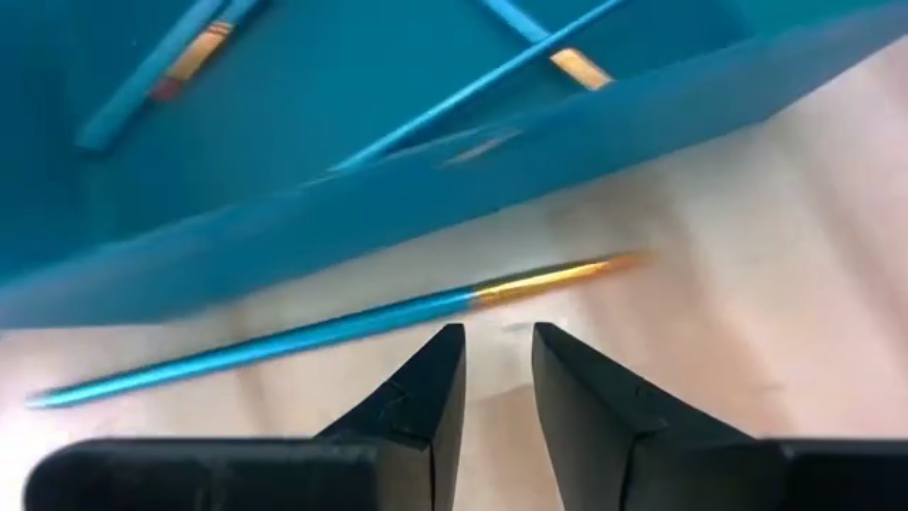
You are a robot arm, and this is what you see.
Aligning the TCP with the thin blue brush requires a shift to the left.
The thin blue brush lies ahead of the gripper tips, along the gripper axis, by 1.2 in.
